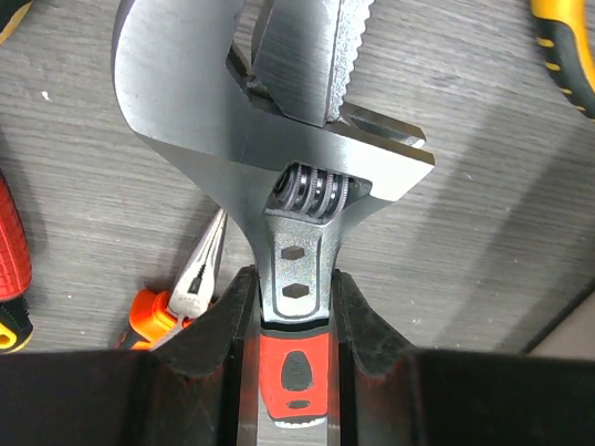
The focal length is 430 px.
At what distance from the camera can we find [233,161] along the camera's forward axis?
3.56 inches

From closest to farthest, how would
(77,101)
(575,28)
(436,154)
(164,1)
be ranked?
(164,1), (575,28), (77,101), (436,154)

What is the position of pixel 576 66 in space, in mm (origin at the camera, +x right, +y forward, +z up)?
(89, 138, 50)

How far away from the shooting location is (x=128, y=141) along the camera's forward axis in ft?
0.531

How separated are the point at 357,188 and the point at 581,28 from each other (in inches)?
3.64

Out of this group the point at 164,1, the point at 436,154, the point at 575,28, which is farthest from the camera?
the point at 436,154

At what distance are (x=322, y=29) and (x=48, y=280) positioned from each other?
0.191 m

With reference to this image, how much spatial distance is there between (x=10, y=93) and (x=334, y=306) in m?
0.131

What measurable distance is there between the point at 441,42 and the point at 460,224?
0.086 m

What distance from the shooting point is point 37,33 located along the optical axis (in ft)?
0.444

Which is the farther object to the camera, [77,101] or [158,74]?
[77,101]

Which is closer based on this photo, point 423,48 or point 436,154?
point 423,48

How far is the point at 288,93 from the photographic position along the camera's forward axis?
0.267 ft

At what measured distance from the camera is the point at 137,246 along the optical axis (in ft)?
0.642

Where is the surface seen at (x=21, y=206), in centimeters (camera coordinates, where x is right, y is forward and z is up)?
(-11.4, 17.8, 0.7)

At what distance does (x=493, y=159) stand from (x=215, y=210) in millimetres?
118

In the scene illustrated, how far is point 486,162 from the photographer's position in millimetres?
178

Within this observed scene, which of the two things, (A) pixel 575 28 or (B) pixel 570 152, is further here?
(B) pixel 570 152

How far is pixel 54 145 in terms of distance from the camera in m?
0.161

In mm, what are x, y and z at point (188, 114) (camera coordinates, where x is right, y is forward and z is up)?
(-20, 80, 20)

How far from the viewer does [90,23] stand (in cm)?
13.5

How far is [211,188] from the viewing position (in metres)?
0.096

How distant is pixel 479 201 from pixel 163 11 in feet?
0.535
